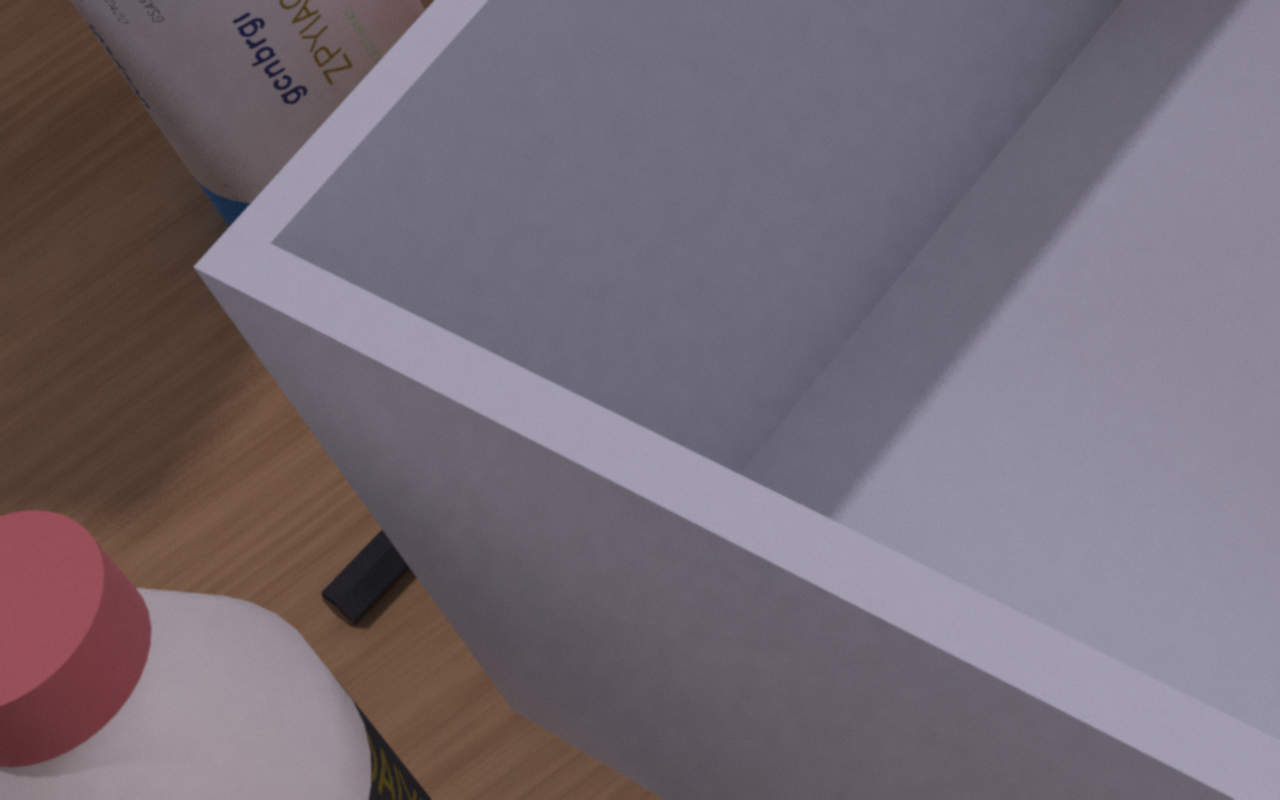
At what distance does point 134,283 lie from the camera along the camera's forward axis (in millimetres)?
614

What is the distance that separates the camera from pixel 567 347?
1.586ft

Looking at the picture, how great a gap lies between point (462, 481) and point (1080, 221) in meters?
0.15

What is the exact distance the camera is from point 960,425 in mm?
519

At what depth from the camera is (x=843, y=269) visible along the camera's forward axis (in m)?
0.53

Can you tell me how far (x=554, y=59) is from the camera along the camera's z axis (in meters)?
0.46

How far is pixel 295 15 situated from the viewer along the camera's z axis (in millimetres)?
560

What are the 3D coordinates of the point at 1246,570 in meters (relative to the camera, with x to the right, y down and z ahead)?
(0.094, 0.026, 0.483)

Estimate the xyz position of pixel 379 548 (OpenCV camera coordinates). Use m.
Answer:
(-0.045, 0.026, 0.541)

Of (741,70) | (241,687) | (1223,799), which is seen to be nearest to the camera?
(1223,799)

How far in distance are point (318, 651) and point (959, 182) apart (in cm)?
13.9

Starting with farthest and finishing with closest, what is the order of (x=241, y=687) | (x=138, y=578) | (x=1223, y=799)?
(x=138, y=578)
(x=241, y=687)
(x=1223, y=799)

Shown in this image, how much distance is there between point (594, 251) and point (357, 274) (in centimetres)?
5.0

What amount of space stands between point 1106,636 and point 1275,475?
1.49 inches

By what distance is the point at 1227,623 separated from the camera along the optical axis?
47.8cm

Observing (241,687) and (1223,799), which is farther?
(241,687)

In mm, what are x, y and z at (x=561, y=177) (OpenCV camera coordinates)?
(-12, -33, 468)

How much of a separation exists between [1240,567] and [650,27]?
12.4 centimetres

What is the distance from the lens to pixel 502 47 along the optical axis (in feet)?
1.47

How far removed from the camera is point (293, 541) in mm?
559

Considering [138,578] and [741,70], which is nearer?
[741,70]

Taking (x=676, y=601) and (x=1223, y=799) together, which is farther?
(x=676, y=601)

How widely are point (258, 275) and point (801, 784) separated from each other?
4.07 inches
